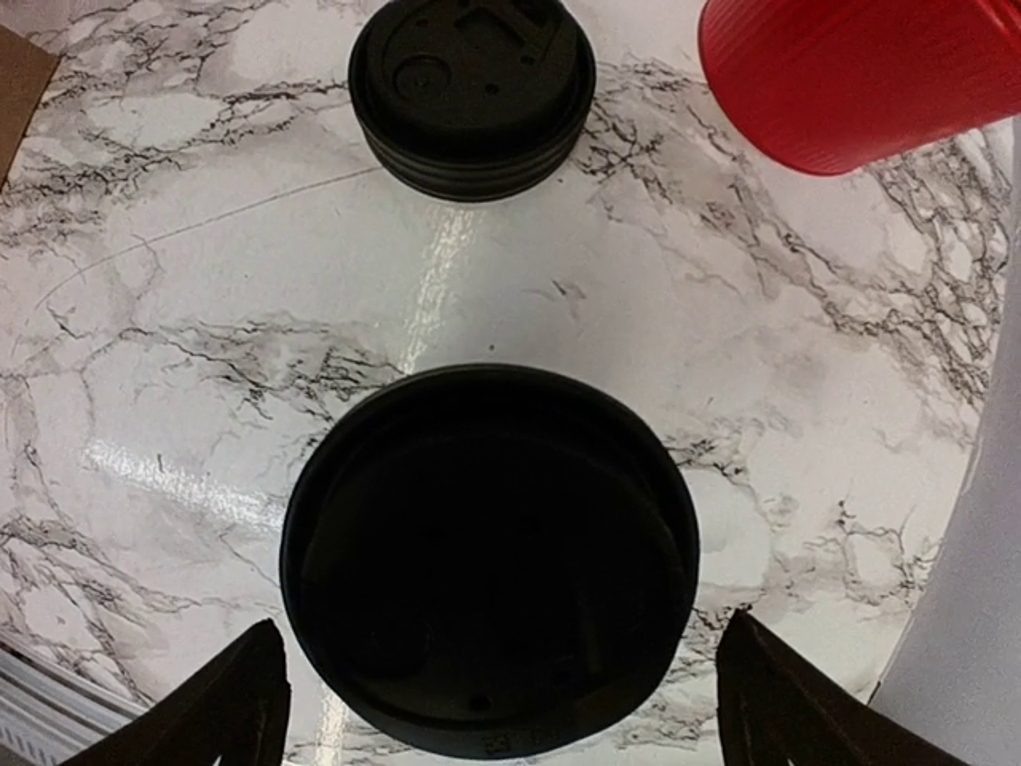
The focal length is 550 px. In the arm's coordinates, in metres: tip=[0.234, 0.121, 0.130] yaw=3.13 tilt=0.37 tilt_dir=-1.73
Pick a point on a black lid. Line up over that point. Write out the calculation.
Black lid: at (473, 91)
Going straight down, the gripper lands at: (503, 657)
Offset right in the image ≈ -0.003 m
Offset up in the image ≈ 0.138 m
Image right, in the arm's axes = (cos(yaw), sin(yaw)) = (cos(3.13), sin(3.13)) = (-1.000, 0.012)
Image up, in the arm's axes = (-sin(yaw), cos(yaw)) = (-0.012, -1.000)
Move = offset right × image right + offset up × image up = -0.003 × (-1.000, 0.012) + 0.138 × (-0.012, -1.000) = (0.001, -0.138) m
New position = tip + move = (0.234, 0.121) + (0.001, -0.138) = (0.235, -0.017) m
Distance to move = √(0.001² + (-0.138)²) = 0.138 m
Lined up before the move (within 0.02 m)? 0.138 ≥ 0.02, so no
